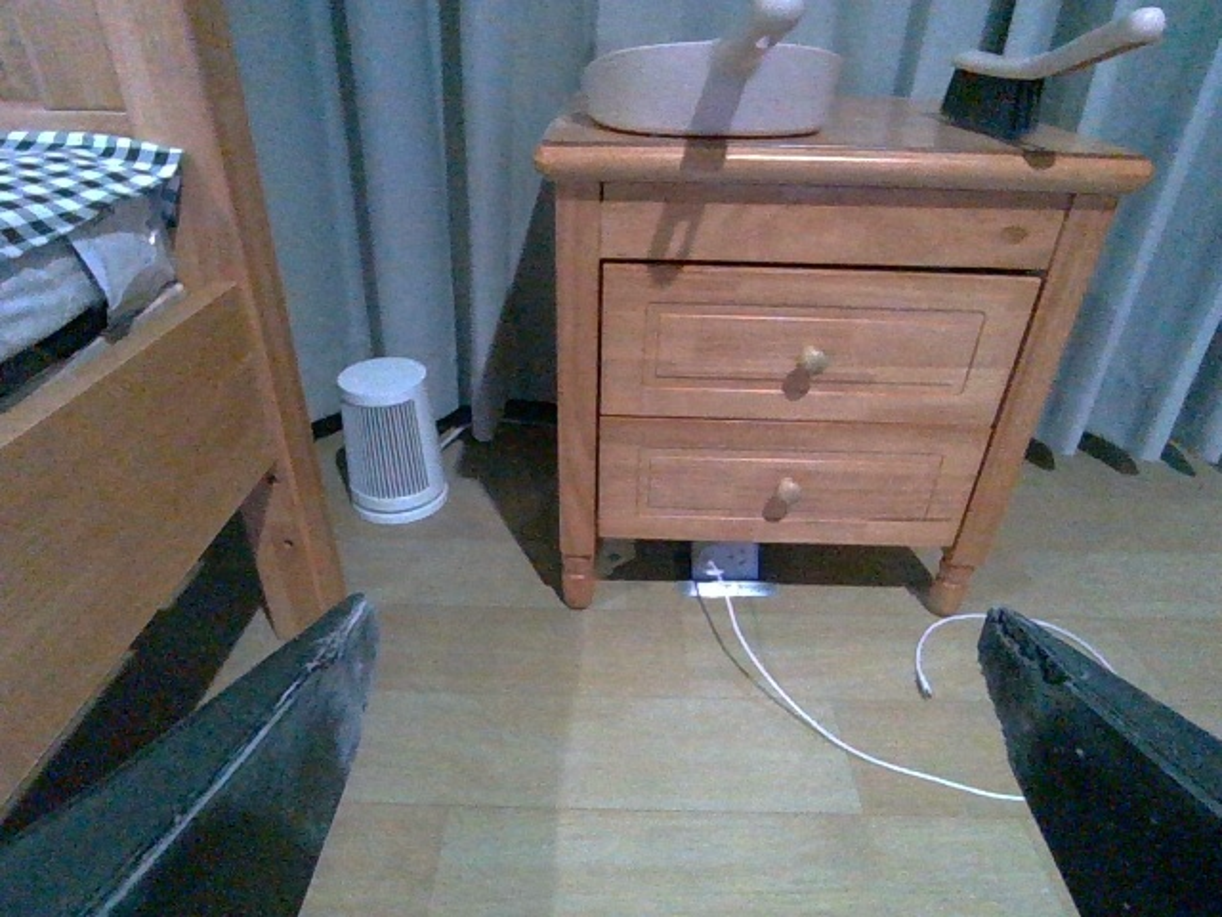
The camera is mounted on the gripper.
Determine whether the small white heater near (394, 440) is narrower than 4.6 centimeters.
No.

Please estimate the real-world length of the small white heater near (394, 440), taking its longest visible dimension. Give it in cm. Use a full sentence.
The object referred to as the small white heater near (394, 440) is roughly 20.9 centimeters long.

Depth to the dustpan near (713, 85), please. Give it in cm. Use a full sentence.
The camera is separated from the dustpan near (713, 85) by 57.9 centimeters.

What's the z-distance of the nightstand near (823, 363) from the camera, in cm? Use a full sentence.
Relative to the camera, the nightstand near (823, 363) sits at a depth of 68.2 centimeters.

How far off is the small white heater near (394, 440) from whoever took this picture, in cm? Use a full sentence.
The distance between the lens and the small white heater near (394, 440) is 92.5 centimeters.

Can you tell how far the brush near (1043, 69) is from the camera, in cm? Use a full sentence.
From the viewpoint of this photo, the brush near (1043, 69) is 58.7 centimeters away.

